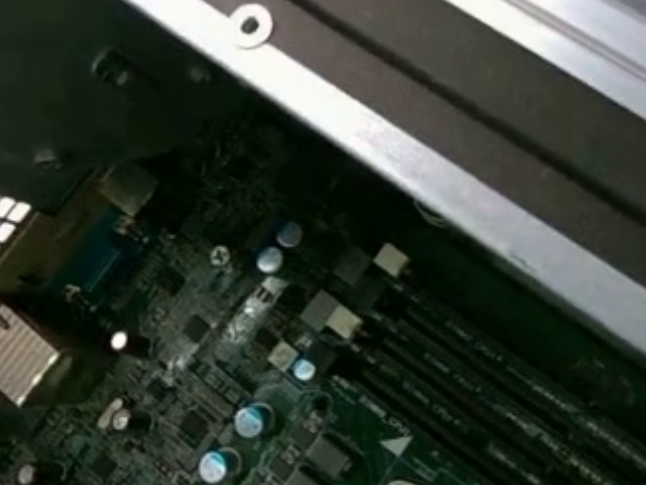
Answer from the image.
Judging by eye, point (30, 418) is nine inches from the camera.
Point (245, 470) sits eight inches from the camera.
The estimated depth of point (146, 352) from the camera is eight inches.
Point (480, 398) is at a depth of eight inches.
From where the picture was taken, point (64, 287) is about nine inches away.
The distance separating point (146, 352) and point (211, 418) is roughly one inch.
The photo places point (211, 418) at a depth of eight inches.
